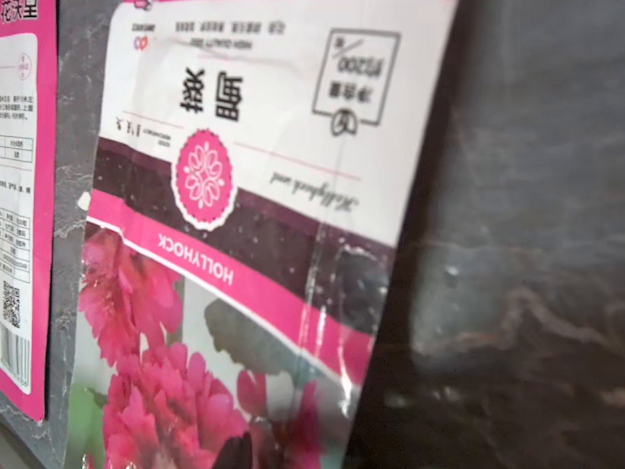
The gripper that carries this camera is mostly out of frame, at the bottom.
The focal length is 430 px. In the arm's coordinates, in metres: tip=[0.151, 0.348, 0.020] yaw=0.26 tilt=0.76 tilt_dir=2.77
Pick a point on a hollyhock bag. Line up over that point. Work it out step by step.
Hollyhock bag: at (251, 185)
Where the gripper would land: (288, 462)
Error right in the picture ≈ -0.012 m
Error up in the picture ≈ 0.057 m
Picture right, in the arm's axes = (cos(yaw), sin(yaw)) = (cos(0.26), sin(0.26)) = (0.966, 0.257)
Picture up, in the arm's axes = (-sin(yaw), cos(yaw)) = (-0.257, 0.966)
Move = error right × picture right + error up × picture up = -0.012 × (0.966, 0.257) + 0.057 × (-0.257, 0.966) = (-0.026, 0.052) m
New position = tip + move = (0.151, 0.348) + (-0.026, 0.052) = (0.125, 0.400) m
Distance to move = √((-0.026)² + 0.052²) = 0.058 m
Lined up before the move (within 0.02 m)? 0.058 ≥ 0.02, so no
